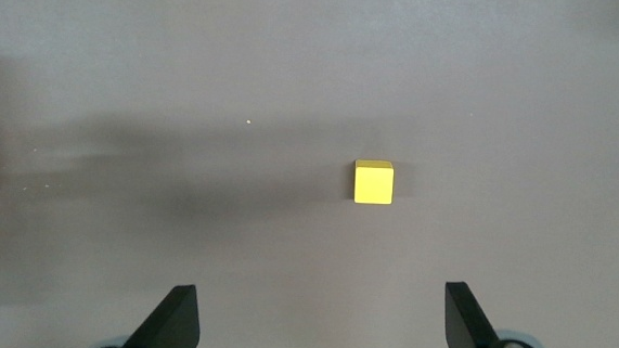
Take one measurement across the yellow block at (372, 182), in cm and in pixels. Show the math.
True size ≈ 5.2 cm
Edge pixels: (353, 182), (394, 182)
Size in pixels = 394 - 353 = 41 px
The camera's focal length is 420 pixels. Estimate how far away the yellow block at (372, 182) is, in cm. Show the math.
Depth = focal length * true size / size in pixels = 420 * 5.2 / 41 = 53.3 cm
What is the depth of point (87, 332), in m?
0.647
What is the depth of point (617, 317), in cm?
63.1
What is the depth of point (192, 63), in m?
0.569
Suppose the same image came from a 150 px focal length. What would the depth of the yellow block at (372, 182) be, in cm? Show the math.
Depth = focal length * true size / size in pixels = 150 * 5.2 / 41 = 19.0 cm
